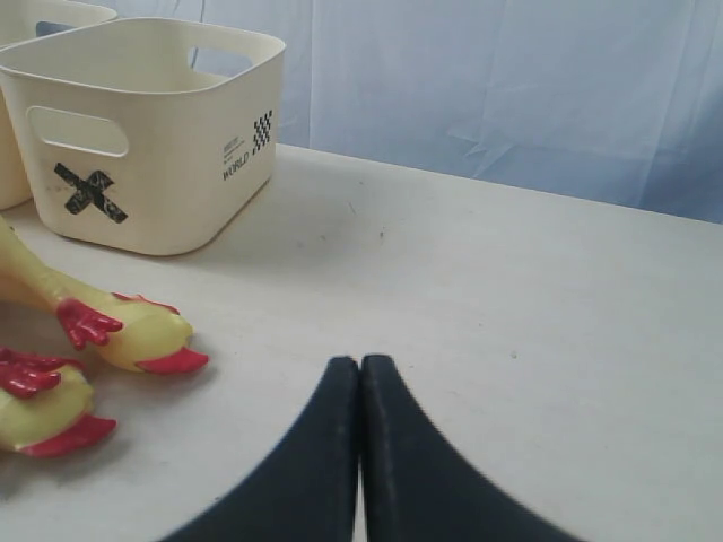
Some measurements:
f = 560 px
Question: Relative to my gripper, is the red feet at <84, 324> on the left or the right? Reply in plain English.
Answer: Confirmed: left.

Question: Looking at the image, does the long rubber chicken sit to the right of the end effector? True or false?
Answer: False.

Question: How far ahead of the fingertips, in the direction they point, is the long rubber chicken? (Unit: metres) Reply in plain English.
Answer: The long rubber chicken: 0.192m.

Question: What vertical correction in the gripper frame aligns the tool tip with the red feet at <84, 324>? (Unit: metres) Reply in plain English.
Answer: It's 0.075m down in the gripper's frame.

